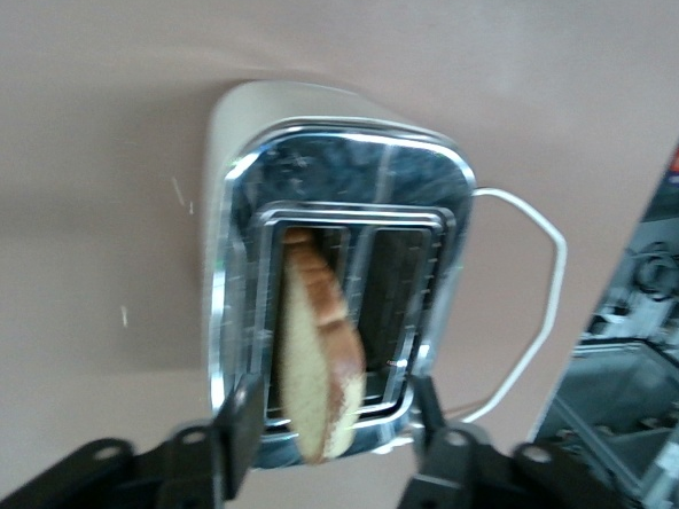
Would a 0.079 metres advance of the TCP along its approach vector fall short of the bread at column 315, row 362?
nope
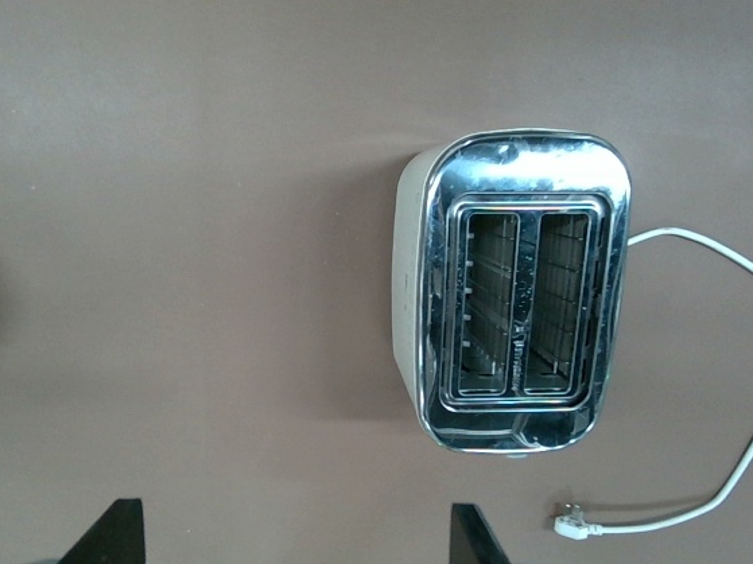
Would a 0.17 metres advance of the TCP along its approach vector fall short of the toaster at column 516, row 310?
yep
